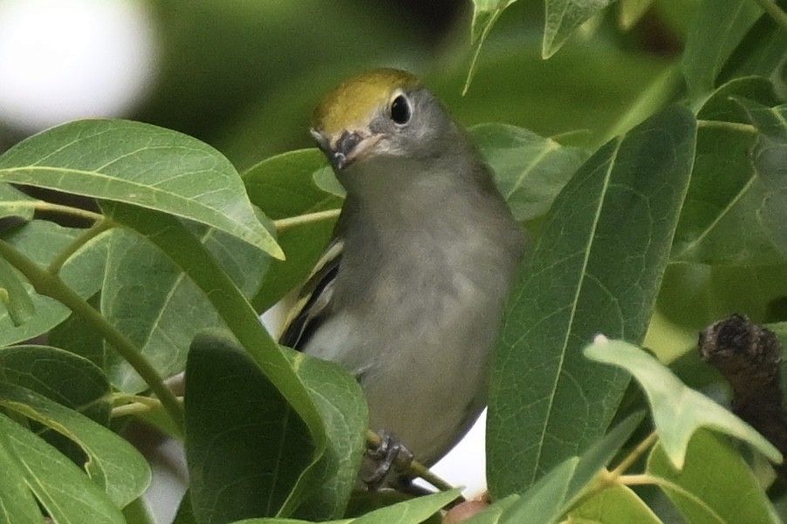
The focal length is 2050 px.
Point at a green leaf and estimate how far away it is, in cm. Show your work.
Position in the image: (584, 298)
Edges: (497, 497), (665, 110)
Apparent size = √((665 - 497)² + (497 - 110)²) = 422 px
True size ≈ 6.3 cm
Depth = focal length · true size / apparent size = 2050 · 6.3 / 422 = 30.6 cm
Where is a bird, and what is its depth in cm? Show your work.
Position in the image: (408, 267)
Edges: (394, 71), (408, 479)
Apparent size = √((408 - 394)² + (479 - 71)²) = 408 px
True size ≈ 8.2 cm
Depth = focal length · true size / apparent size = 2050 · 8.2 / 408 = 41.2 cm
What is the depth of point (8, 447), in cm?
27.8
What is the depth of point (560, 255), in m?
0.311
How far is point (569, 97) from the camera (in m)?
0.412
